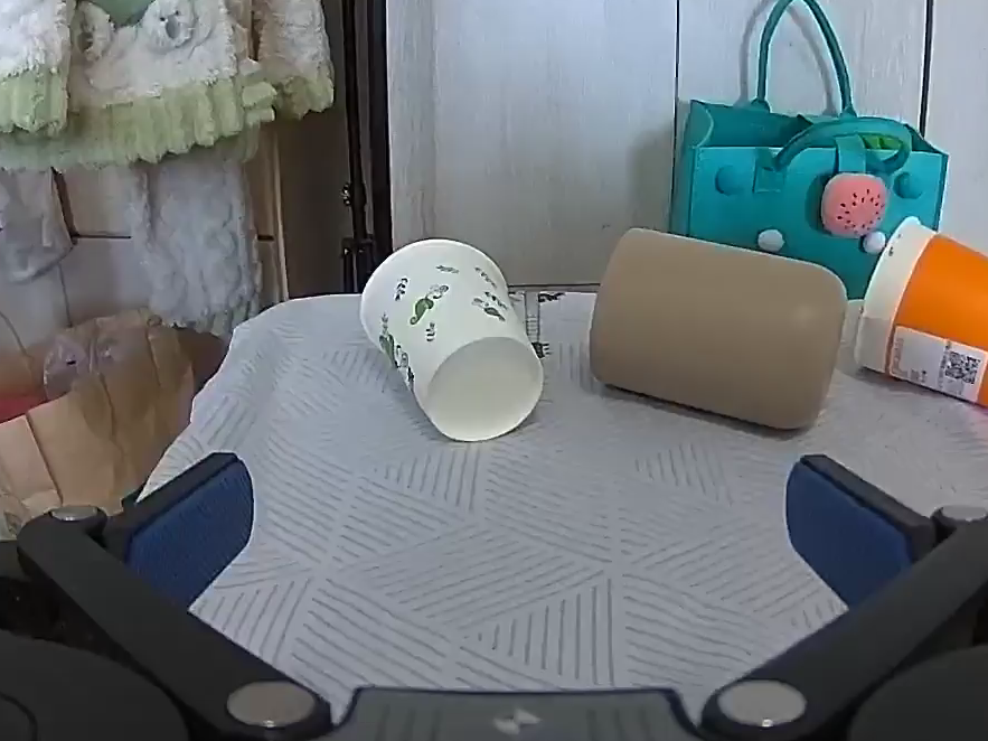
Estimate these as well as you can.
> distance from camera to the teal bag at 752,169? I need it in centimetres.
81.5
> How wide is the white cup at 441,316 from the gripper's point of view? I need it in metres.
0.057
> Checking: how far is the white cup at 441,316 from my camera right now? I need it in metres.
0.348
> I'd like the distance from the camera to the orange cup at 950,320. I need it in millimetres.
356
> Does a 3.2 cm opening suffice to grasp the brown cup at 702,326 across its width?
no
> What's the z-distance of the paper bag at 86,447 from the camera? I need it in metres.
0.849
